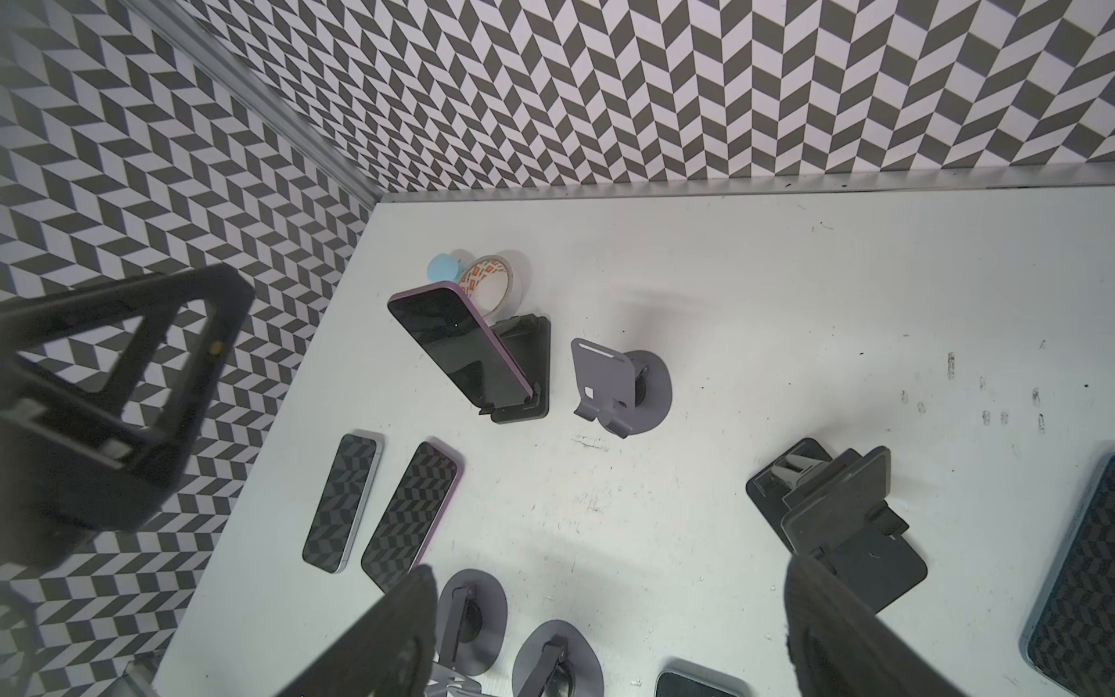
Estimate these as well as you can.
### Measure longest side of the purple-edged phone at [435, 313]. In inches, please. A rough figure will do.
6 inches

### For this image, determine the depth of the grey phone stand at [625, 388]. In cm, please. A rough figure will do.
31 centimetres

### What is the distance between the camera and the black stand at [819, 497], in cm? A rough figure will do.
21 centimetres

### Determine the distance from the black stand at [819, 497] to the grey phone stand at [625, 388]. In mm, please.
150 millimetres

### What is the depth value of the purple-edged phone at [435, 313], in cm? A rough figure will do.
32 centimetres

